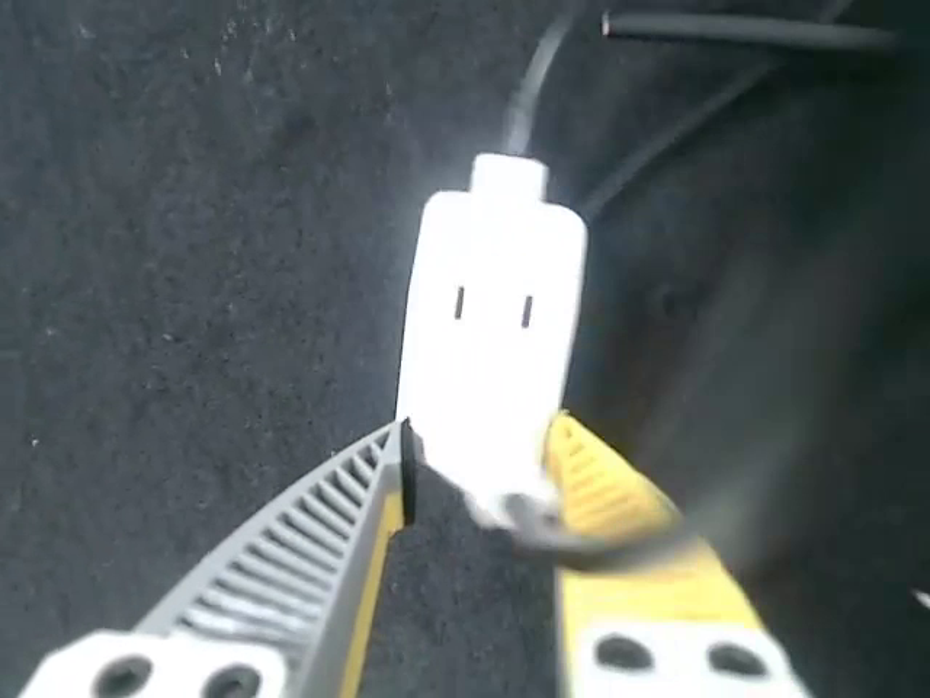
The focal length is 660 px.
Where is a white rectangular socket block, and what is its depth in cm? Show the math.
Location: (499, 265)
Edge pixels: (465, 494), (514, 157)
Apparent span = sqrt((514 - 465)**2 + (494 - 157)**2) = 341 px
True span ~ 5.9 cm
Distance from the camera = focal length * true span / apparent span = 660 * 5.9 / 341 = 11.4 cm
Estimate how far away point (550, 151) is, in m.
0.14
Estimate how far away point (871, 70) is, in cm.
12.6
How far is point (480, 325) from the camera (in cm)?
11.2
